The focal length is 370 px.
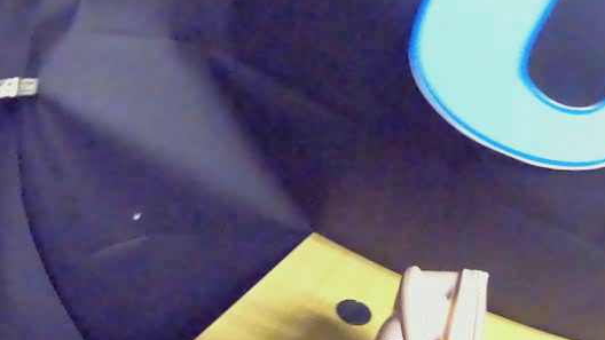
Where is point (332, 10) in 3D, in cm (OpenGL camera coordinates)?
(2.2, 19.2, -36.0)

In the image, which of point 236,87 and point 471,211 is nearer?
point 471,211

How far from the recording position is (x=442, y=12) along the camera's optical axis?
0.29 m

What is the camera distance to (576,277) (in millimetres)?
379

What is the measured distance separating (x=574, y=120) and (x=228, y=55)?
420 mm

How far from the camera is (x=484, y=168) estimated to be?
37.0 cm

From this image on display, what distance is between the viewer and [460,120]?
33.8 centimetres

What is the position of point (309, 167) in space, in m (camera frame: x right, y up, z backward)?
(0.010, 0.004, -0.513)

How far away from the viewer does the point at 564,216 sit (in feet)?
1.13

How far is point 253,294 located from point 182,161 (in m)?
0.24

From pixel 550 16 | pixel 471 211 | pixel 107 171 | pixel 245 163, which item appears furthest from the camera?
pixel 245 163

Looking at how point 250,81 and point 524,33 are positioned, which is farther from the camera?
point 250,81

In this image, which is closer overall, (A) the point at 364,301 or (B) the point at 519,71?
(B) the point at 519,71

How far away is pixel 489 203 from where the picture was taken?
392mm

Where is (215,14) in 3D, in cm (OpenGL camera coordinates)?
(-12.6, 22.1, -43.0)

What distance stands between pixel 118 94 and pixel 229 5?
0.19 m

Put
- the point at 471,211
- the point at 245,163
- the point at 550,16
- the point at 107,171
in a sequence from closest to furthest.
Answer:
the point at 550,16 → the point at 471,211 → the point at 107,171 → the point at 245,163

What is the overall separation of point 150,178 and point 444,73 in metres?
0.44

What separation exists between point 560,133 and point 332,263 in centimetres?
42.1

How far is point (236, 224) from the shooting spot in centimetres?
62.0

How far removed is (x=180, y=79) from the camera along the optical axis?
0.47 m

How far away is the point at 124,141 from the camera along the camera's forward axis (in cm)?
47.6

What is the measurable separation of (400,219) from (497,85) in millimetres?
256
